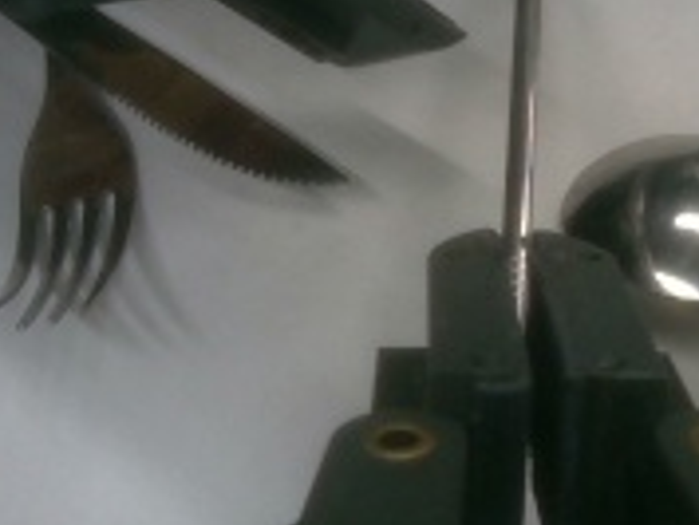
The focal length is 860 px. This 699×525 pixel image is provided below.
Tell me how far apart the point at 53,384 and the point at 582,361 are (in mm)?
119

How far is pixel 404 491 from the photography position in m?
0.063

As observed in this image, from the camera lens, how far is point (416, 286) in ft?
0.530

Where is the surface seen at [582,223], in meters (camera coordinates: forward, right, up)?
(0.158, 0.044, 0.007)

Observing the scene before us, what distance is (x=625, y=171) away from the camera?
0.522 ft

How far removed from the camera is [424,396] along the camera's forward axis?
0.080m

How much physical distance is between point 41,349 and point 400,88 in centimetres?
8.9

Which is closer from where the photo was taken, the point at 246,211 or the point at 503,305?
the point at 503,305

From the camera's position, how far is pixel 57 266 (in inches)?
6.96

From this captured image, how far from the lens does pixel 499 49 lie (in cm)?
18.4

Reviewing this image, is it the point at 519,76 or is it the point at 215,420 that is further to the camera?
the point at 519,76

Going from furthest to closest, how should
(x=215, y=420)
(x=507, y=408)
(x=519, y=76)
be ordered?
(x=519, y=76) → (x=215, y=420) → (x=507, y=408)

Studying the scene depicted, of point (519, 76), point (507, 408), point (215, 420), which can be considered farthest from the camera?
point (519, 76)

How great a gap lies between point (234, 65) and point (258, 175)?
31 mm

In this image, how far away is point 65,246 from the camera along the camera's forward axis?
17.9 centimetres

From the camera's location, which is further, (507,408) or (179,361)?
(179,361)

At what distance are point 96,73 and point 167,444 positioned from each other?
0.273ft

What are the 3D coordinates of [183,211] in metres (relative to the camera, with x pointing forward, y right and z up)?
(0.178, -0.033, 0.011)

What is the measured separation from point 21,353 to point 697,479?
0.138m

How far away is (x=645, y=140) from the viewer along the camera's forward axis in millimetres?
166

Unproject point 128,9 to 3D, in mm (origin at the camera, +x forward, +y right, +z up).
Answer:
(208, -52, 60)

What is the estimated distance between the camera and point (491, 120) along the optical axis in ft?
0.577

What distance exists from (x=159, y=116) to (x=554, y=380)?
0.125 meters
